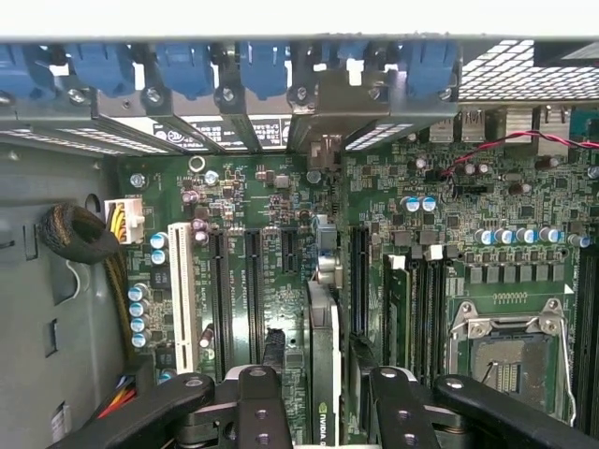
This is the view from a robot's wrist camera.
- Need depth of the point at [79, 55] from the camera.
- 8.6 centimeters.
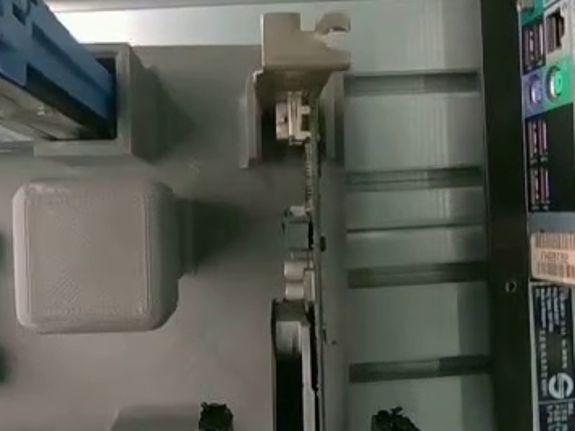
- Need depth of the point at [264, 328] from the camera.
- 25.8 centimeters.
